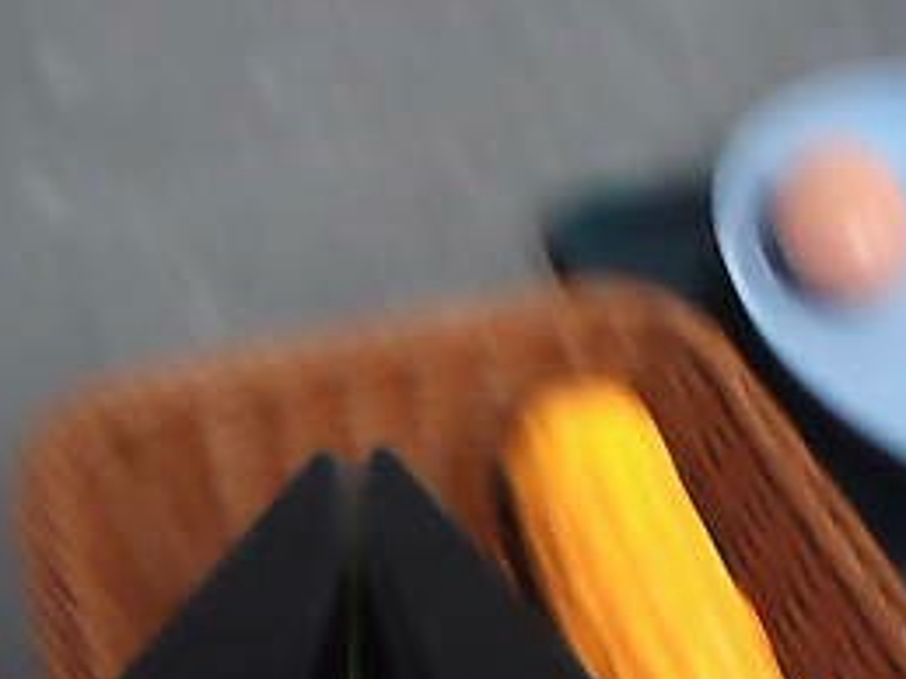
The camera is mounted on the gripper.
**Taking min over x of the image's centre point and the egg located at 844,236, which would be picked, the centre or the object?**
the centre

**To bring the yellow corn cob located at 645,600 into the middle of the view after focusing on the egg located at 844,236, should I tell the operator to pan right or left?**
left

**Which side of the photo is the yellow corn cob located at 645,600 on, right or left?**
right

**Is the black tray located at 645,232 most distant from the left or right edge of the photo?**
left

